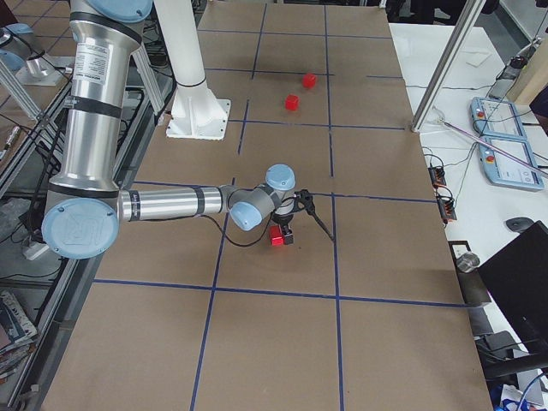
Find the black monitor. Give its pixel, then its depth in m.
(516, 277), 0.858 m
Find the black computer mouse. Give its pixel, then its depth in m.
(519, 224), 1.258 m
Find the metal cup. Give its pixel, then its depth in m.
(467, 262), 1.085 m
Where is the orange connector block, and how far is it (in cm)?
(437, 172), 138.7 cm
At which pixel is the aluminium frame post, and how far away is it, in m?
(470, 13), 1.018 m
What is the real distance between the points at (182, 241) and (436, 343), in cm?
86.8
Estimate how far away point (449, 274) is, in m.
1.05
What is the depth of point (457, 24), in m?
1.08
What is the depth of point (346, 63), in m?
1.76
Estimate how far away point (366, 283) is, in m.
1.03
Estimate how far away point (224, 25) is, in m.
1.99
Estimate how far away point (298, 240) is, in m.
1.12
